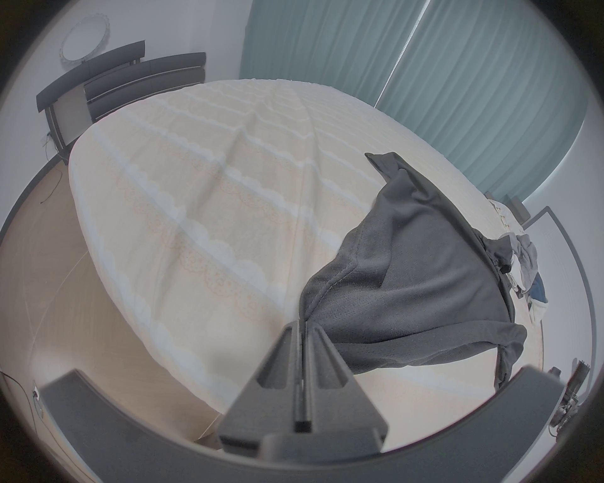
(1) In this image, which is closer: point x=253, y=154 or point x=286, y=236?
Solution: Point x=286, y=236.
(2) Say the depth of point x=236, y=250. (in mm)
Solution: Approximately 120 mm.
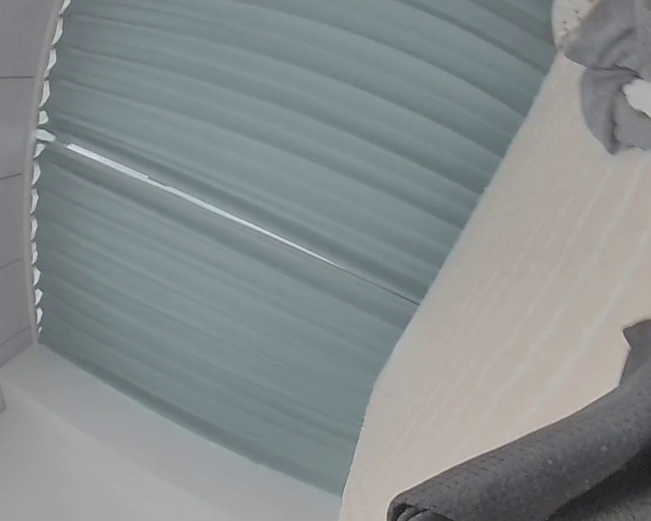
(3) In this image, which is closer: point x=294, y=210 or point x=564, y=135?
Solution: Point x=564, y=135.
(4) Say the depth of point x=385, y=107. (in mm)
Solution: Approximately 1554 mm.
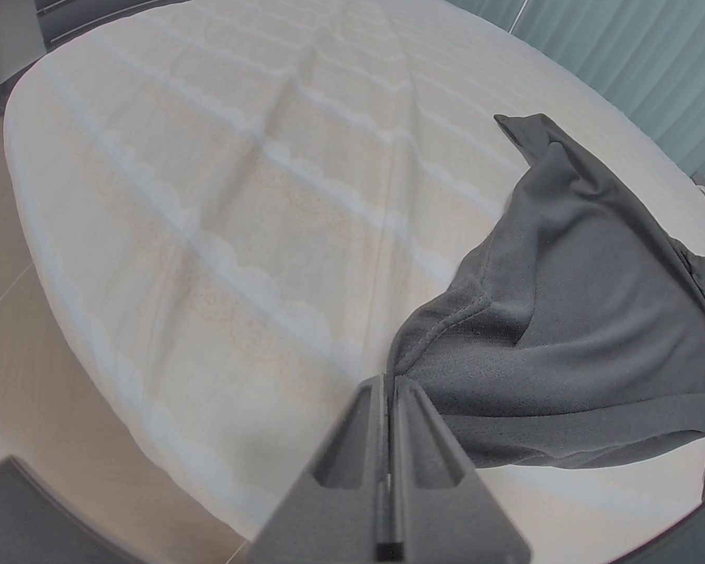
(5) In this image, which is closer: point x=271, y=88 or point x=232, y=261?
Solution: Point x=232, y=261.
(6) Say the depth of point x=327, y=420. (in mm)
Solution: Approximately 109 mm.
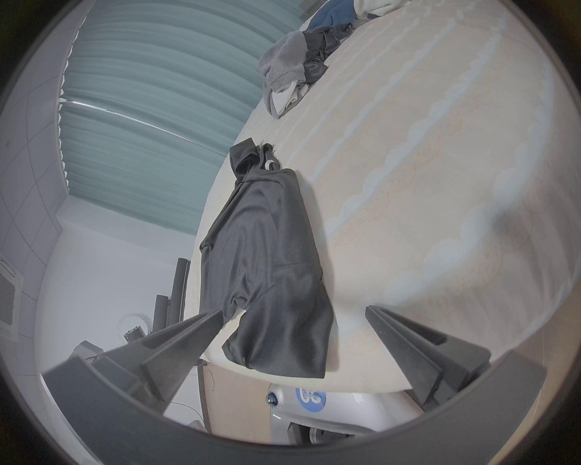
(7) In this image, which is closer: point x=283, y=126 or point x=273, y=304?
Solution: Point x=273, y=304.
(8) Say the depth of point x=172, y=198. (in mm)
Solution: Approximately 1842 mm.
